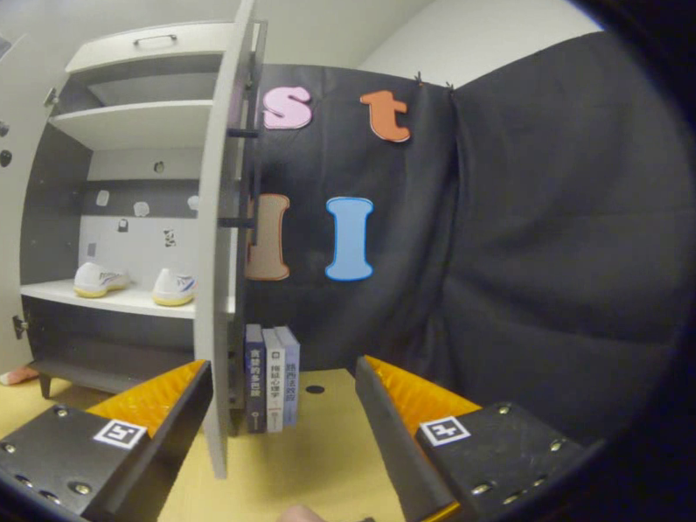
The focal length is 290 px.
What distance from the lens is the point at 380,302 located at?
1.010 metres

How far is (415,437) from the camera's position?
0.258 ft

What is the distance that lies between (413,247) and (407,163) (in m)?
0.370

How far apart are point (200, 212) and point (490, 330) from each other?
38.31 inches

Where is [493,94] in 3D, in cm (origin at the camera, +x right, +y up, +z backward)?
(66.5, 74.1, -85.7)

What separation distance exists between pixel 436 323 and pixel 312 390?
1.877 feet

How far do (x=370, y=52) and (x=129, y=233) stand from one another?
2273 millimetres

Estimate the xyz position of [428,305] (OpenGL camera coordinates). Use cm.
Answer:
(33.2, -20.2, -109.1)

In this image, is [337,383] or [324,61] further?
[324,61]

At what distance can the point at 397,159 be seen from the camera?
100.4 cm

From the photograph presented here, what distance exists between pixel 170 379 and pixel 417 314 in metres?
1.058

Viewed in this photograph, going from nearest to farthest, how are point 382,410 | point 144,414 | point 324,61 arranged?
point 144,414
point 382,410
point 324,61

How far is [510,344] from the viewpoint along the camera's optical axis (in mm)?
788

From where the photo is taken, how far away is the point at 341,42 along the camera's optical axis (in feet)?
5.049

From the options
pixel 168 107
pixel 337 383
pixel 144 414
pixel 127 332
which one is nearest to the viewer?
pixel 144 414

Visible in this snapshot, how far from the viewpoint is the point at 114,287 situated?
0.453 metres

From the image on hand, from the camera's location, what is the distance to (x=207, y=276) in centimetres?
20.1

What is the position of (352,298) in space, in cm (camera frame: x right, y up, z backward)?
(2.0, -15.0, -98.4)

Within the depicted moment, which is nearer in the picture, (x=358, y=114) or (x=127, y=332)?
(x=127, y=332)

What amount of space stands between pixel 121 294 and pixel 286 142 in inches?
30.53

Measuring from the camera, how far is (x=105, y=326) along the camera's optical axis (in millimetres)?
542

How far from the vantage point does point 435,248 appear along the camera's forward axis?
3.521ft

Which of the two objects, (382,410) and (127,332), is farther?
(127,332)
